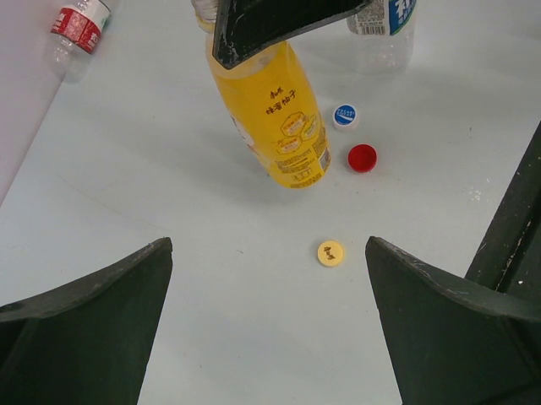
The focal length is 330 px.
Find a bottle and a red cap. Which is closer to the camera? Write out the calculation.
Bottle: pixel (382, 29), depth ≈ 31.7 cm
Red cap: pixel (363, 155), depth ≈ 38.3 cm
Depths: 31.7 < 38.3
Answer: bottle
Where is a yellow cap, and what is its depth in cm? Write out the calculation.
Position in the image: (330, 251)
Endpoints: (317, 253), (343, 253)
Size in pixels = 343 - 317 = 26 px
Real size ≈ 2.9 cm
Distance = focal length × real size / size in pixels = 330 × 2.9 / 26 = 36.8 cm
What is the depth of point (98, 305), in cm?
8.6
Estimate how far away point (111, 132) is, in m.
0.529
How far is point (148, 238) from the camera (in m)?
0.471
